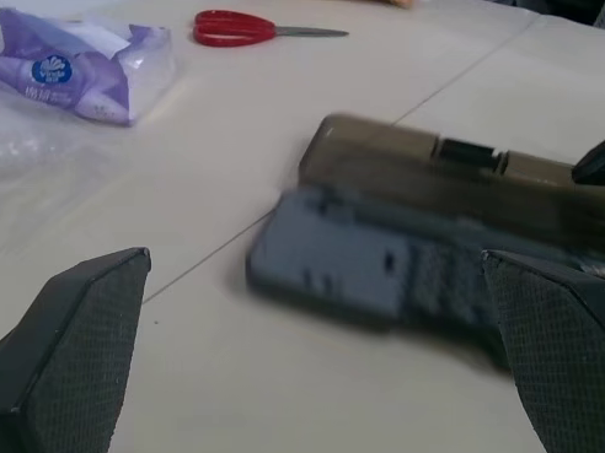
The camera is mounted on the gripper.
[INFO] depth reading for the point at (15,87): 34 cm
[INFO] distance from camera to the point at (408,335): 22 cm
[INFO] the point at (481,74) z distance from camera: 49 cm
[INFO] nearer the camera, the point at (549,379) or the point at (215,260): The point at (549,379)
